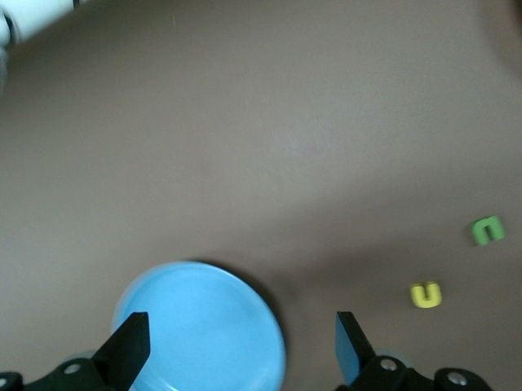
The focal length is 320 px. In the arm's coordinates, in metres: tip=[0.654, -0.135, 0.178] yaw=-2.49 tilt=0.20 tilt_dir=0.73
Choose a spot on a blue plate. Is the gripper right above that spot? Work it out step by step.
Blue plate: pixel (199, 326)
Going straight down, the gripper lands at: (287, 238)
Error right in the picture ≈ -0.102 m
Error up in the picture ≈ -0.104 m
Picture right, in the arm's axes = (cos(yaw), sin(yaw)) = (cos(-2.49), sin(-2.49)) = (-0.795, -0.606)
Picture up, in the arm's axes = (-sin(yaw), cos(yaw)) = (0.606, -0.795)
Move = error right × picture right + error up × picture up = -0.102 × (-0.795, -0.606) + (-0.104) × (0.606, -0.795) = (0.018, 0.144) m
New position = tip + move = (0.654, -0.135) + (0.018, 0.144) = (0.672, 0.009) m
Distance to move = √(0.018² + 0.144²) = 0.145 m
Lined up (within 0.02 m)? 0.145 ≥ 0.02, so no
